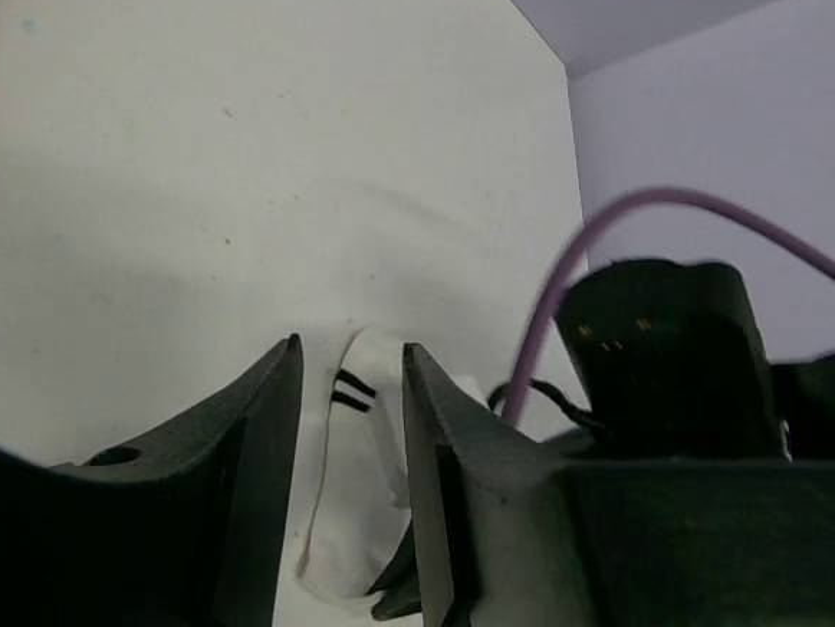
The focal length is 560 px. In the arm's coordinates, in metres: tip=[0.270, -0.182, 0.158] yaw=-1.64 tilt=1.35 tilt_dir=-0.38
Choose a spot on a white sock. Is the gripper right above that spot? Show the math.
White sock: at (361, 519)
Where the gripper would land: (87, 390)
Offset right in the image: about 0.182 m
Offset up in the image: about -0.061 m
Image right, in the arm's axes = (cos(yaw), sin(yaw)) = (cos(-1.64), sin(-1.64)) = (-0.069, -0.998)
Image up, in the arm's axes = (-sin(yaw), cos(yaw)) = (0.998, -0.069)
Move = offset right * image right + offset up * image up = 0.182 * (-0.069, -0.998) + (-0.061) * (0.998, -0.069) = (-0.073, -0.177) m
Target = tip + move = (0.270, -0.182) + (-0.073, -0.177) = (0.197, -0.359) m
Length of the move = sqrt((-0.073)^2 + (-0.177)^2) = 0.191 m
Lined up (within 0.02 m)? 0.191 >= 0.02, so no
